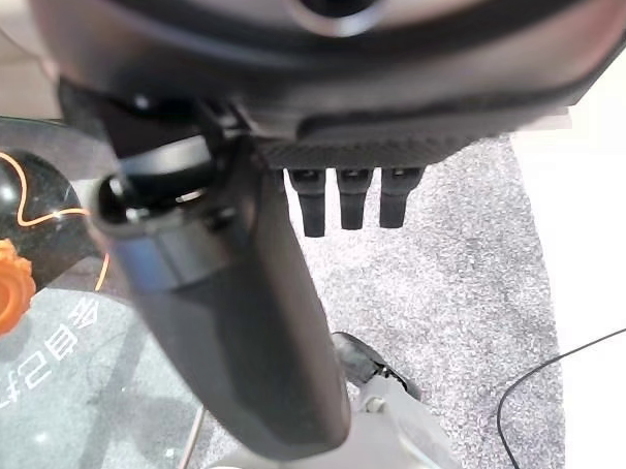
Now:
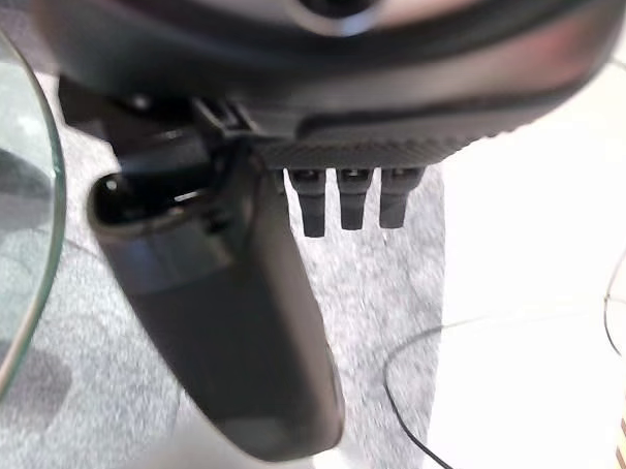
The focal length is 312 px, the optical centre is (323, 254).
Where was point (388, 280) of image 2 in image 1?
[485, 305]
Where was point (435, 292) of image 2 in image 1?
[542, 311]
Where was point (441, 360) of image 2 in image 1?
[565, 385]
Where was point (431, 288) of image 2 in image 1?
[536, 307]
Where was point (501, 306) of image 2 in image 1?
out of view
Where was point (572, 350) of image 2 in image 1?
out of view
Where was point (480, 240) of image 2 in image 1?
[586, 246]
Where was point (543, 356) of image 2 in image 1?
out of view
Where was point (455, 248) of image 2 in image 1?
[556, 260]
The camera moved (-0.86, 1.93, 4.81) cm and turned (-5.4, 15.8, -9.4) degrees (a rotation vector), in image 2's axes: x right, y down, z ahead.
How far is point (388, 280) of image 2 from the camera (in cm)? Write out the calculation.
Match in image 1: (485, 305)
Lens distortion: small
With the camera's turn undone = (485, 305) rotated by (5.4, -15.8, 9.4) degrees = (379, 288)
Parallax in x = 379 − 388 = -9 px, too small to triangulate
Depth ≈ 55.9 cm
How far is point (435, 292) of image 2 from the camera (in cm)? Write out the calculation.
Match in image 1: (542, 311)
Lens distortion: small
With the camera's turn undone = (542, 311) rotated by (5.4, -15.8, 9.4) degrees = (422, 299)
Parallax in x = 422 − 435 = -13 px
Pixels from centre = 422 − 323 = 99 px
Depth = (focal length × move right − pixels from centre × move ahead) / parallax = (312 × (-0.86) − 99 × 4.81) / (-13) = (-268.32 − 476.19) / (-13) = -744.51 / (-13) = 57.3 cm
